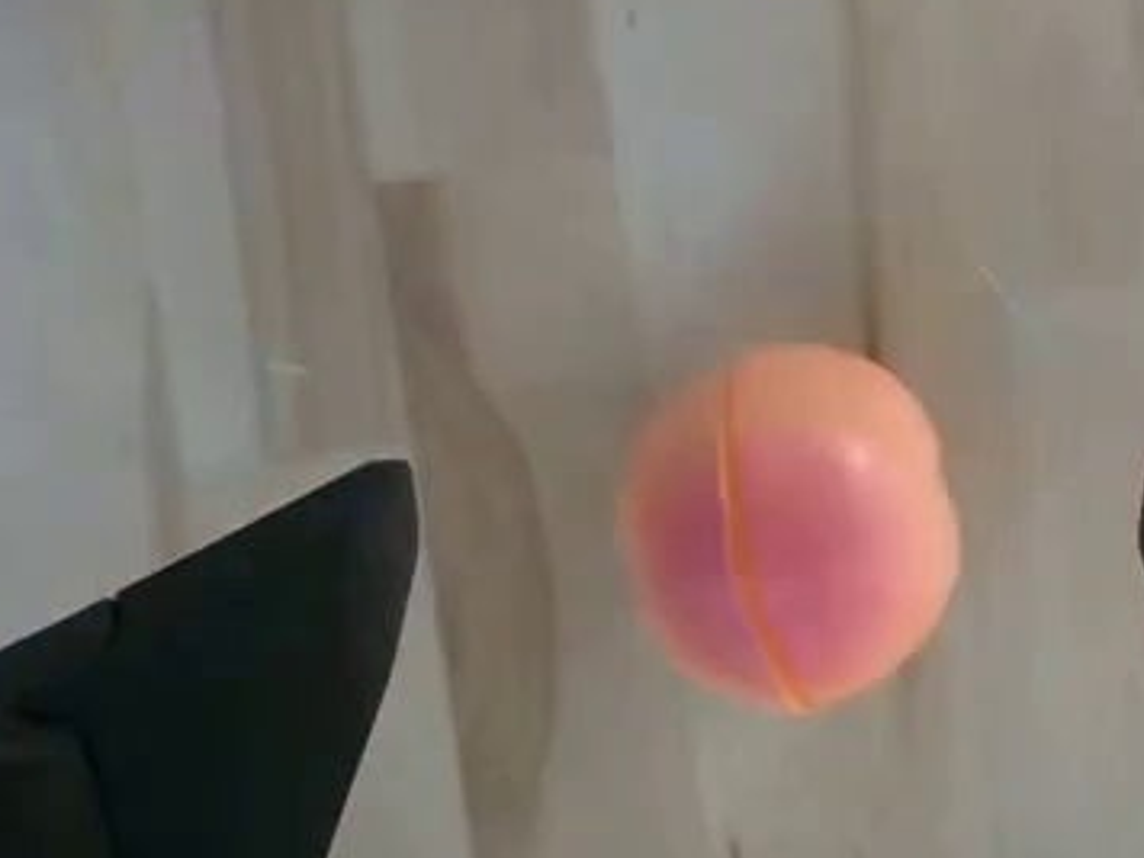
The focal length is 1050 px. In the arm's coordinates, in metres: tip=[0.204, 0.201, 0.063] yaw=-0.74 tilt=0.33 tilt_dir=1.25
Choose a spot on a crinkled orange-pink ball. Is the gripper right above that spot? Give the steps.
Crinkled orange-pink ball: at (785, 518)
Where the gripper would land: (827, 453)
Offset right in the image ≈ -0.006 m
Offset up in the image ≈ -0.008 m
Image right, in the arm's axes = (cos(yaw), sin(yaw)) = (cos(-0.74), sin(-0.74)) = (0.738, -0.674)
Image up, in the arm's axes = (-sin(yaw), cos(yaw)) = (0.674, 0.738)
Move = offset right · image right + offset up · image up = -0.006 · (0.738, -0.674) + (-0.008) · (0.674, 0.738) = (-0.010, -0.002) m
Goal = tip + move = (0.204, 0.201) + (-0.010, -0.002) = (0.194, 0.199) m
Length of the move = √((-0.010)² + (-0.002)²) = 0.010 m
Lined up (within 0.02 m)? 0.010 < 0.02, so yes
